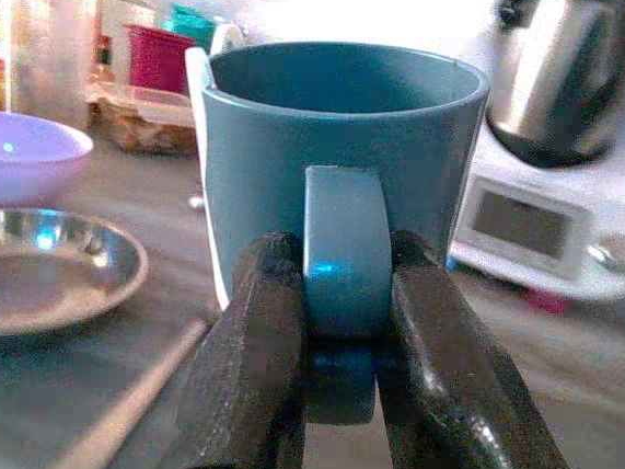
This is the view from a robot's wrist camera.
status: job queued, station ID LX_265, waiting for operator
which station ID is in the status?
The station ID is LX_265.
What's the camera's distance to the point at column 60, row 400? In cm, please. Leave out the unit.
20.3
How far is the blue mug at column 340, row 141 to the point at column 593, row 397? In cm, please. Leave out the unit.
32.2
Estimate depth: the blue mug at column 340, row 141. In cm, please. Leave out the unit.
8.8
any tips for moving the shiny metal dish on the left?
Grip it by the rim and keep it level so it doesn't tip or slide.
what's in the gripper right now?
A blue mug, by its handle
What depth would a depth sensor at the camera report for the point at column 616, row 144? In cm, please. Leave out the unit.
41.8
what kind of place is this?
It looks like a kitchen counter with dishes and containers on it.
